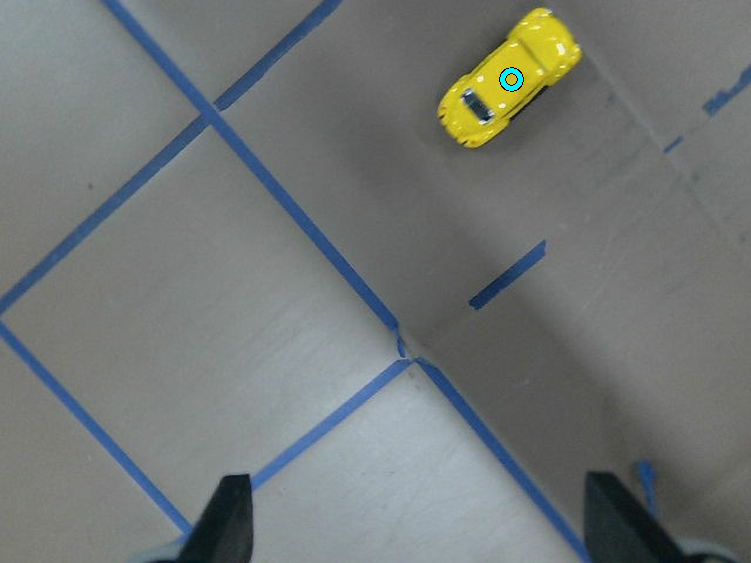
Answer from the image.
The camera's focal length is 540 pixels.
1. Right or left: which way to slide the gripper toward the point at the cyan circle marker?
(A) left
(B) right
B
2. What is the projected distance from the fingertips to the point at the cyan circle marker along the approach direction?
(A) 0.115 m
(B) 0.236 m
B
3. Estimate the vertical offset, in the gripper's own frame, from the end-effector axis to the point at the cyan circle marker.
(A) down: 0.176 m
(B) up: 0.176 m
B
